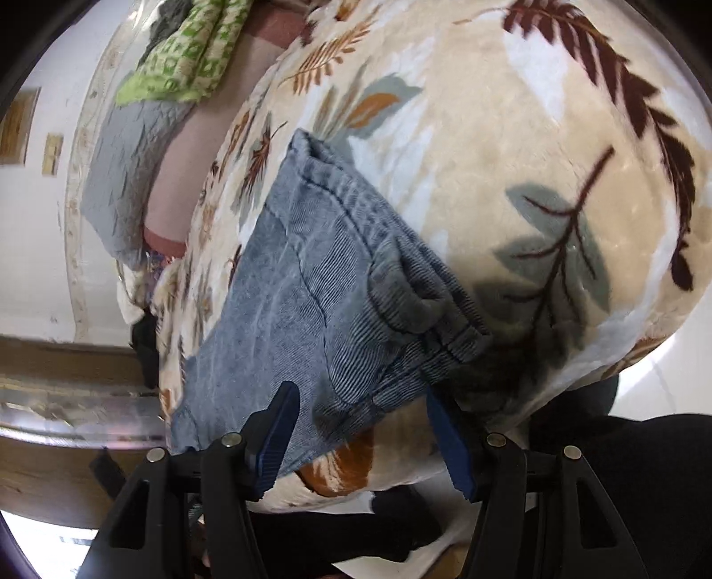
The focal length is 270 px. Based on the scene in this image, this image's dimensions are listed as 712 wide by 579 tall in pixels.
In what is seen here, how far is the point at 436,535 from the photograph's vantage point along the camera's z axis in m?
0.445

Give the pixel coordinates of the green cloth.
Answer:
[187, 57]

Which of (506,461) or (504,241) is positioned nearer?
(506,461)

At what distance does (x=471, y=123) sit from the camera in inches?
3.77

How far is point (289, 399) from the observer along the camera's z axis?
0.339 ft

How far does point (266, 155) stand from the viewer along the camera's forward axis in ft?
0.922

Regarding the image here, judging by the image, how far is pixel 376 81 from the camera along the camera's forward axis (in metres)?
0.145

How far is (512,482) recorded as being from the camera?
0.177 feet

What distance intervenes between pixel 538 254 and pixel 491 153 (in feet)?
0.157

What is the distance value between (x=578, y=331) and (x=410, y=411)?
86 mm

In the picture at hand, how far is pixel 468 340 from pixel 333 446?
0.330 ft

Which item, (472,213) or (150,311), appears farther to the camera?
(150,311)

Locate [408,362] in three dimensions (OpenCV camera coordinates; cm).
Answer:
(2.0, 2.0, 10.9)

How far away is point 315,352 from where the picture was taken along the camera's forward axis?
15.5cm

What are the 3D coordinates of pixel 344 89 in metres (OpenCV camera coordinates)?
(-0.014, -0.193, 0.176)

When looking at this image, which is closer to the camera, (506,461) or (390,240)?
(506,461)

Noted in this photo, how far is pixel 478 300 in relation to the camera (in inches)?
4.05

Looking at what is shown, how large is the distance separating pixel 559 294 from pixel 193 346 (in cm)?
53.7
